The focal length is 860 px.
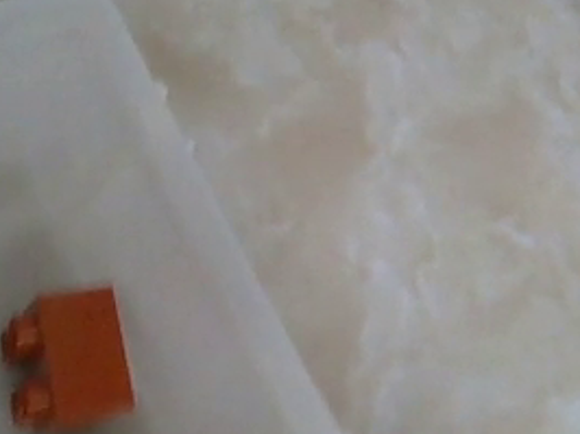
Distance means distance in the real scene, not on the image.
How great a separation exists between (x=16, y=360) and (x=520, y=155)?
0.21 meters

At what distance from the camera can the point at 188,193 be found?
18.6 cm

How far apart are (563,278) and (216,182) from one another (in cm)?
14.3

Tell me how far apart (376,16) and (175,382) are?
0.572 feet

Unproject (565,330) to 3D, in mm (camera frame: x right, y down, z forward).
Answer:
(104, 43, 321)

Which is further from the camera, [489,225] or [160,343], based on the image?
[489,225]

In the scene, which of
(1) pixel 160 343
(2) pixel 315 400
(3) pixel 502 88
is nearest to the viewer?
(2) pixel 315 400

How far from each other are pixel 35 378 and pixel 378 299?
12.3cm

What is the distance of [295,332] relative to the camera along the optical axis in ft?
0.90

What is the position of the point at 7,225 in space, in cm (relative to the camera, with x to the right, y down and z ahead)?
(-7.9, 0.2, 24.0)

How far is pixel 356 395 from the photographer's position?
27.5 cm

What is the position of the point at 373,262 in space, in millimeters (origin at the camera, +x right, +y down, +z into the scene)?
(29, 16, 294)

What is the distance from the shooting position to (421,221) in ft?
1.01

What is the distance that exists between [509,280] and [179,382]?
0.15 metres

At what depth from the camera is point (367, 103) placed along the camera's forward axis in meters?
0.31

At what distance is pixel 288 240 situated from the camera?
28.3cm

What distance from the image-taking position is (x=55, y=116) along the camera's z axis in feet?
0.70

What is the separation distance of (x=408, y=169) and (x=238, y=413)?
14.4 centimetres

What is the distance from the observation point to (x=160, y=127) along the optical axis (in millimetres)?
188

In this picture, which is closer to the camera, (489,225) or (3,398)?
(3,398)

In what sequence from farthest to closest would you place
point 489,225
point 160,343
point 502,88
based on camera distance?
point 502,88 → point 489,225 → point 160,343

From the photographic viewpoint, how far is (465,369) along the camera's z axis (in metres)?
0.30
